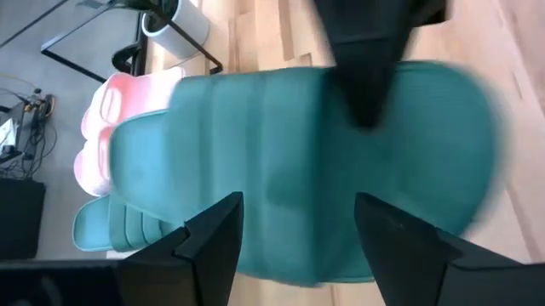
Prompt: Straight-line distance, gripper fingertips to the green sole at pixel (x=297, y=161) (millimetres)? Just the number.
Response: 17

